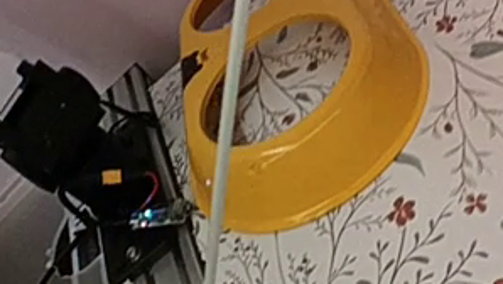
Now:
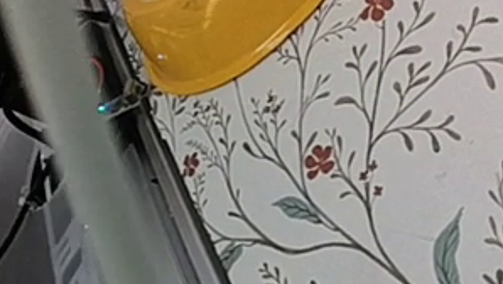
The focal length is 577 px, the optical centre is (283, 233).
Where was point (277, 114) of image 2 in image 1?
[309, 275]
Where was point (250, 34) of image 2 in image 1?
[297, 202]
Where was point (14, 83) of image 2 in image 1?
[75, 176]
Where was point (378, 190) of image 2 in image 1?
out of view
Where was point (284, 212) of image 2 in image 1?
out of view
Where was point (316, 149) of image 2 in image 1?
out of view
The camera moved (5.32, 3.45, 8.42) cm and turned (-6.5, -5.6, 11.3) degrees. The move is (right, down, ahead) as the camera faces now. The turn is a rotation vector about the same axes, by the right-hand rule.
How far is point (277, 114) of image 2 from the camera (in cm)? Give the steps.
In image 1: (309, 275)
Lens distortion: small
Without the rotation = (309, 275) rotated by (6.5, 5.6, -11.3) degrees = (367, 198)
Disparity in x = 367 - 277 = 90 px
Pixels from centre = 367 - 283 = 84 px
Depth = (focal length * move right - pixels from centre * move ahead) / disparity = (577 * 5.32 - 84 * 8.42) / 90 = (3069.64 - 707.28) / 90 = 2362.36 / 90 = 26.2 cm
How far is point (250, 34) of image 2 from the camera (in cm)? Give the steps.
In image 1: (297, 202)
Lens distortion: too large to triangulate
Estimated depth: about 28.2 cm
